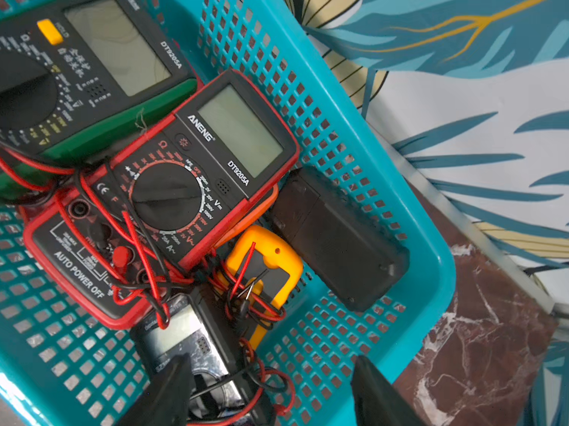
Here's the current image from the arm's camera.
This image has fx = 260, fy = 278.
Does a tool sliding straight from the green-edged meter seen at [68, 78] to the grey-faced meter seen at [182, 333] move toward the image's left edge? no
From the camera's view, the space between the yellow clamp meter seen at [264, 266] and the green-edged meter seen at [68, 78] lies on which side of the yellow clamp meter seen at [264, 266], left or right? left
If I put my fingers on the left side of the yellow clamp meter seen at [264, 266], from the camera's view, are they between the yellow clamp meter seen at [264, 266] and the red meter seen at [178, 189]? yes
